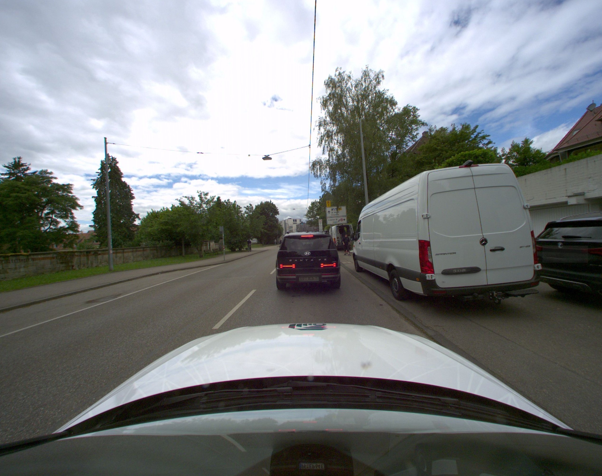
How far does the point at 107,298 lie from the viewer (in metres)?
7.69

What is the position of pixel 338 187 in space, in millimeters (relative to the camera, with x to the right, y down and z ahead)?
(3560, -4701, 21562)

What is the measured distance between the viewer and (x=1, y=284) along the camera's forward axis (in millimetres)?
10839

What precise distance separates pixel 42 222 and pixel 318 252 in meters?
59.2

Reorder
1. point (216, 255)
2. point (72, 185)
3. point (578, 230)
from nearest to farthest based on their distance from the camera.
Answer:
point (578, 230), point (216, 255), point (72, 185)

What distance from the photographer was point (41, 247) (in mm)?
38888

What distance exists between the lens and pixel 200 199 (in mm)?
22122

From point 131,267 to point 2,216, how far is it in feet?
131

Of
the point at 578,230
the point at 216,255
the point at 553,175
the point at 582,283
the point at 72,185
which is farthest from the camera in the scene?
the point at 72,185

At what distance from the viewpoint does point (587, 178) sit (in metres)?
7.36

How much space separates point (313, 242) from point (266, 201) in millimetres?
53775

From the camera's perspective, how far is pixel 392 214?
5283 mm

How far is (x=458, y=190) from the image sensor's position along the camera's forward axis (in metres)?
3.95

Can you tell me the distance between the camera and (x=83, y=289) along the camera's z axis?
9278 mm

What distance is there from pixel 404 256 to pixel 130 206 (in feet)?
189

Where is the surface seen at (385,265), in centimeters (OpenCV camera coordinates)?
(217, 69, 586)

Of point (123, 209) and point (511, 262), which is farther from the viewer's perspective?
point (123, 209)

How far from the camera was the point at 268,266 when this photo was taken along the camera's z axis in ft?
41.4

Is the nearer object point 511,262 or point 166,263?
point 511,262

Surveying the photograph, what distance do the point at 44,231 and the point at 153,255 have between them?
32032 millimetres

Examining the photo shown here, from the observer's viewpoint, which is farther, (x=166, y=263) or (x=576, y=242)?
(x=166, y=263)

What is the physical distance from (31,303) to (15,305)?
35 centimetres

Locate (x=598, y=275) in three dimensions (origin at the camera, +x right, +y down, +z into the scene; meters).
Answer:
(4.76, 0.59, 3.61)
